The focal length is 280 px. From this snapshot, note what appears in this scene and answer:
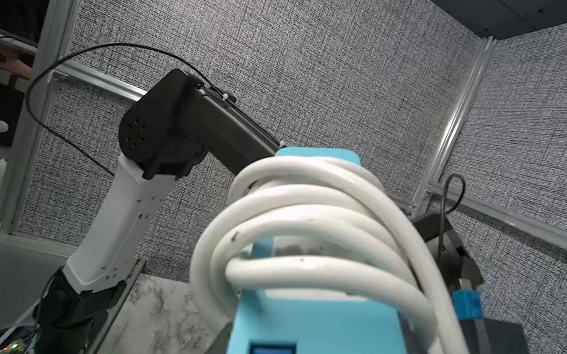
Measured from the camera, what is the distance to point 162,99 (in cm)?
35.9

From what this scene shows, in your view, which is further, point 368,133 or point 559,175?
point 368,133

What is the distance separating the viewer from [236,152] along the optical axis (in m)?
0.34

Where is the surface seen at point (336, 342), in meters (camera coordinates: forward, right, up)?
(0.076, 0.015, -0.043)

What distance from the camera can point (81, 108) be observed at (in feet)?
2.45

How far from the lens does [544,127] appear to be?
614mm

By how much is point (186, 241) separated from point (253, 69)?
1.637ft

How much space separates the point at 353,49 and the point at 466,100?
419 mm

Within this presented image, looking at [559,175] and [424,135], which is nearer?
[559,175]

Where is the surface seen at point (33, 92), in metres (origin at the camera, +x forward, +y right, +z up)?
(0.714, -0.560, 0.179)

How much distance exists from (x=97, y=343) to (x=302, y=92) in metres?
0.70

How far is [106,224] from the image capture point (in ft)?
1.42

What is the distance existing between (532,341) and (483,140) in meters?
0.51

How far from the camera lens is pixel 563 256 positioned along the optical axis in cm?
51.0

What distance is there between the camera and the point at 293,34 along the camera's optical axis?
2.608 ft

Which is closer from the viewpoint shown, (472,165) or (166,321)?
(166,321)

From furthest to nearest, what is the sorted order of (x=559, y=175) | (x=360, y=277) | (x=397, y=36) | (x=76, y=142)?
(x=397, y=36) → (x=76, y=142) → (x=559, y=175) → (x=360, y=277)

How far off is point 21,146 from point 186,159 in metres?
0.57

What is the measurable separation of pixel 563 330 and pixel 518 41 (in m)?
0.72

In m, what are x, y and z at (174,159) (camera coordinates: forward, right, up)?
(0.404, -0.145, 0.022)

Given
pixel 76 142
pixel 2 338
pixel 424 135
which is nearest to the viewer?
pixel 2 338

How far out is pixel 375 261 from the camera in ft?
0.28

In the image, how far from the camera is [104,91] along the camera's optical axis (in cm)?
74.7
